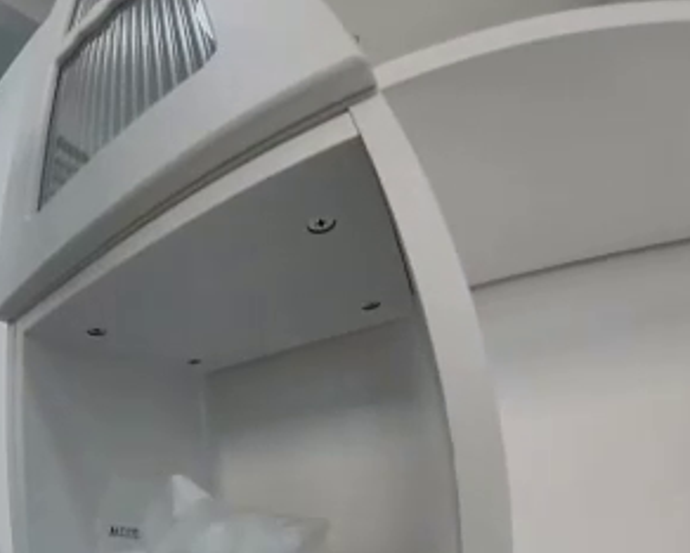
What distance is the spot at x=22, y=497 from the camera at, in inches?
5.3
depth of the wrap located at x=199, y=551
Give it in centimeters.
7.7
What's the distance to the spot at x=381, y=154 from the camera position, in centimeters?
15.0
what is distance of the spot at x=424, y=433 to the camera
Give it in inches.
12.6
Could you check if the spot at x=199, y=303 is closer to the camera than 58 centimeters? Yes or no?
Yes.
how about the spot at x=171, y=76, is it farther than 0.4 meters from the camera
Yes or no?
No.
